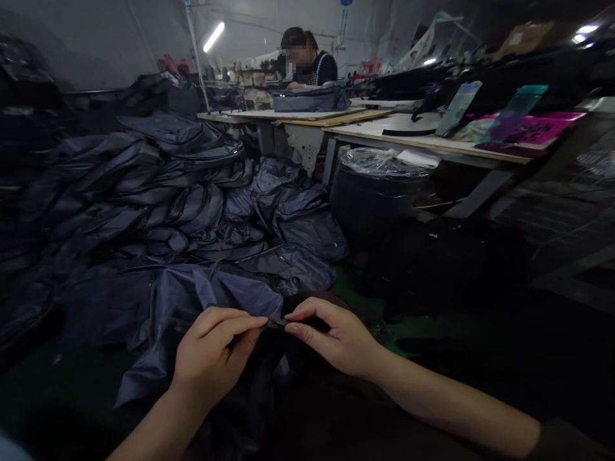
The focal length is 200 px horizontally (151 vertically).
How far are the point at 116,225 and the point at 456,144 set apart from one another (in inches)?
60.73

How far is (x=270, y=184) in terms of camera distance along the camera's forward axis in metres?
1.167

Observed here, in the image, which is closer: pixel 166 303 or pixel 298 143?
pixel 166 303

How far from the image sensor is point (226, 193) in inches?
47.92

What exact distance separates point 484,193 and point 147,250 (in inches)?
61.54

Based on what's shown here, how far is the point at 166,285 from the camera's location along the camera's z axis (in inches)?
12.62

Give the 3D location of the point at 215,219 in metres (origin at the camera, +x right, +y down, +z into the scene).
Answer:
(-0.510, -0.077, 1.058)

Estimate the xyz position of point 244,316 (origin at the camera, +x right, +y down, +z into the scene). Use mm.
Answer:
(-69, 124, 209)

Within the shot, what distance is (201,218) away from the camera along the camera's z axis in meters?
1.032

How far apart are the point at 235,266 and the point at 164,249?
818 mm

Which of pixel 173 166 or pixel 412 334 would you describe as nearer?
pixel 412 334

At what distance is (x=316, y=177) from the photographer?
1.372m

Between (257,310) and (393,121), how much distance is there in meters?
1.374

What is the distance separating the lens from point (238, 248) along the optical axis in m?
1.114

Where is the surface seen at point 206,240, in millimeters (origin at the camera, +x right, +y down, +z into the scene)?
(-550, 74, 1032)

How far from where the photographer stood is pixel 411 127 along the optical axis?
41.76 inches

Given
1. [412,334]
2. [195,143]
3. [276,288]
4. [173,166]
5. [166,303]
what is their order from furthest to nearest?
[195,143], [173,166], [412,334], [276,288], [166,303]

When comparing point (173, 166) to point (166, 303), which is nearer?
point (166, 303)

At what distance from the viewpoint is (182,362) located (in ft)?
0.565

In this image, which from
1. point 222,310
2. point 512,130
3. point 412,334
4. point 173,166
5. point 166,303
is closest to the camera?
point 222,310

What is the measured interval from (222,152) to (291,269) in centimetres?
98.0

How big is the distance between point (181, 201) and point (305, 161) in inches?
32.61

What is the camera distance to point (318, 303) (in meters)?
0.240
